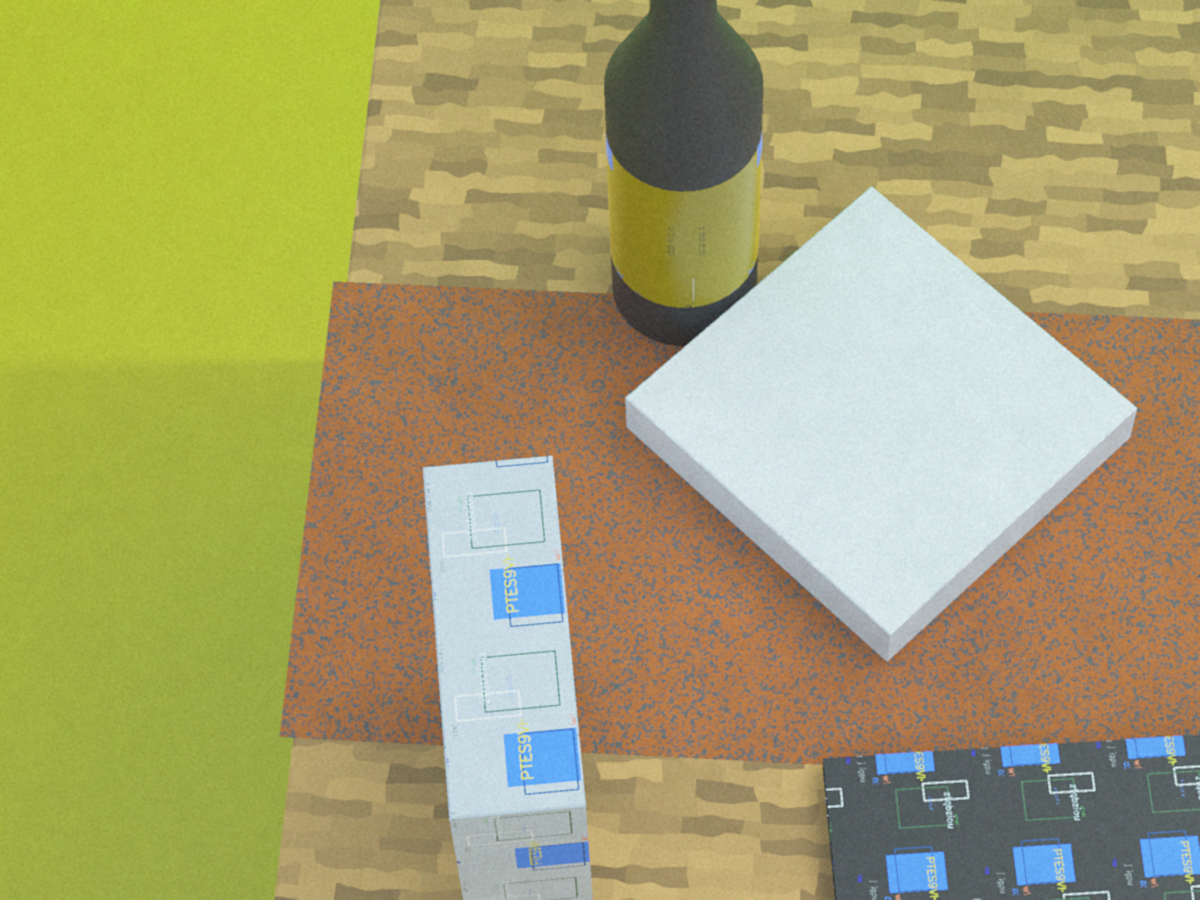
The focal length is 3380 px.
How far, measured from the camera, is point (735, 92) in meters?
1.582

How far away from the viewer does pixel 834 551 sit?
1660 millimetres

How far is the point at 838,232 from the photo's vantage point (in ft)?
5.725

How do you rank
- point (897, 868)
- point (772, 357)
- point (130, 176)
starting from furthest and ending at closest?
point (130, 176), point (772, 357), point (897, 868)

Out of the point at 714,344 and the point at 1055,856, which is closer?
the point at 1055,856

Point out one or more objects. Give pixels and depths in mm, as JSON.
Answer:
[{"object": "box", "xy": [879, 421], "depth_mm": 1693}]

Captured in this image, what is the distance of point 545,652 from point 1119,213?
50.9 centimetres

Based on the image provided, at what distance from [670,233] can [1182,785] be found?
0.363 m

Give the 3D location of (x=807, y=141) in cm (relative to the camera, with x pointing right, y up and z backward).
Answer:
(11.1, 16.5, -181.1)

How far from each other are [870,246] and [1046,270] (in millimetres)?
99

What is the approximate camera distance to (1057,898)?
1.595 meters

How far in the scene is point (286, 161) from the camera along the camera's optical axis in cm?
265.9

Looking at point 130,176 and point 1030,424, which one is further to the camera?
point 130,176

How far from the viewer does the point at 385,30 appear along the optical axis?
1.851m

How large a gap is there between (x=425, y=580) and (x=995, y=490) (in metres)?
0.287

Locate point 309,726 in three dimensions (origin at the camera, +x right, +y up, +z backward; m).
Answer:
(-0.142, -0.136, -1.659)

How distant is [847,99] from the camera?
5.980 feet

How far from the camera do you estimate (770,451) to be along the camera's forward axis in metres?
1.687
